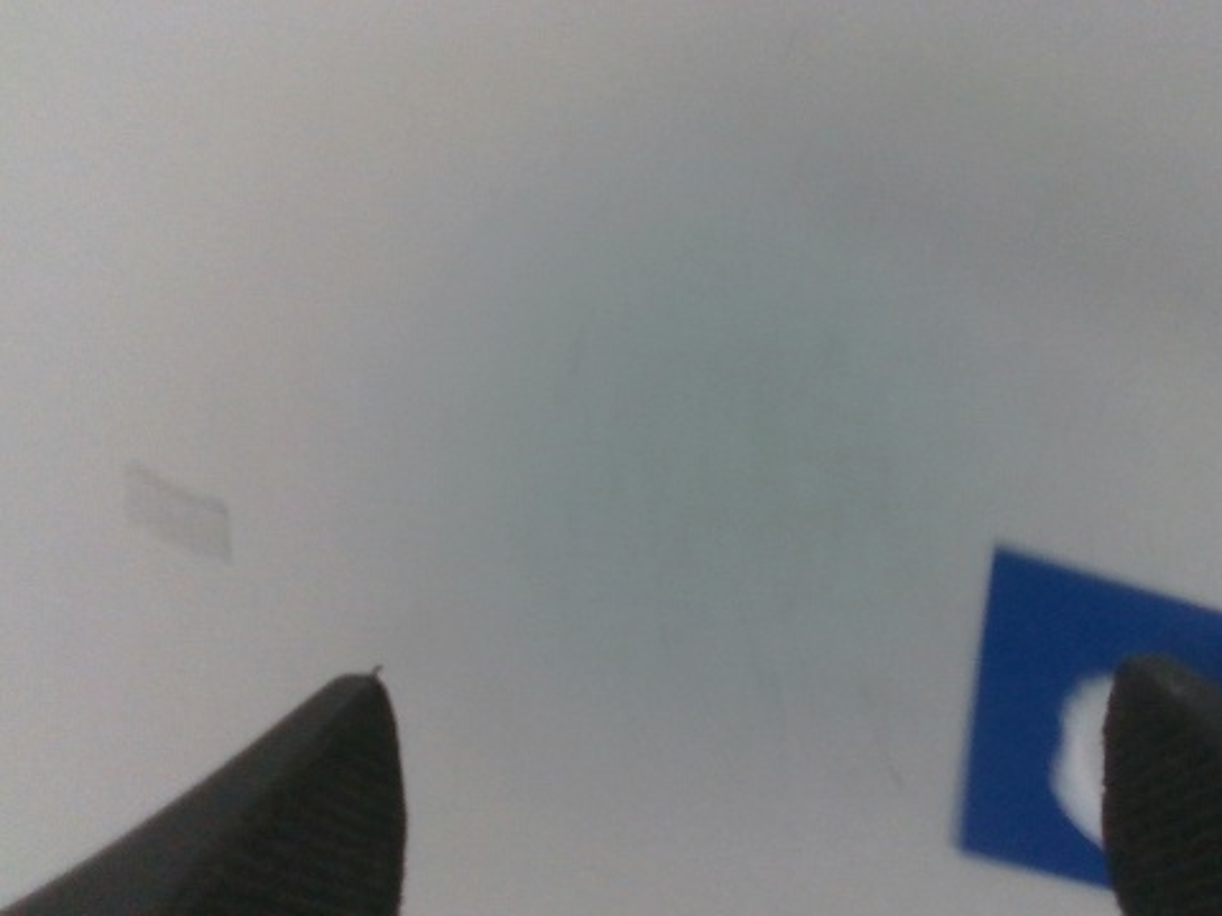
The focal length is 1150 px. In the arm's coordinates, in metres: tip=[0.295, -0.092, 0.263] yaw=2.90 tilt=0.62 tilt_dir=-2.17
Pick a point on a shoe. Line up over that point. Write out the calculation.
Shoe: pixel (1077, 764)
Spot straight below the gripper: (548, 729)
Gap right in the image: about 0.169 m
Gap up in the image: about -0.016 m
Image right, in the arm's axes = (cos(yaw), sin(yaw)) = (cos(2.90), sin(2.90)) = (-0.971, 0.239)
Image up, in the arm's axes = (-sin(yaw), cos(yaw)) = (-0.239, -0.971)
Move = gap right * image right + gap up * image up = 0.169 * (-0.971, 0.239) + (-0.016) * (-0.239, -0.971) = (-0.160, 0.056) m
Target = tip + move = (0.295, -0.092) + (-0.160, 0.056) = (0.135, -0.036) m
Length of the move = sqrt((-0.160)^2 + 0.056^2) = 0.170 m
Lined up before the move (within 0.02 m)? 0.170 >= 0.02, so no
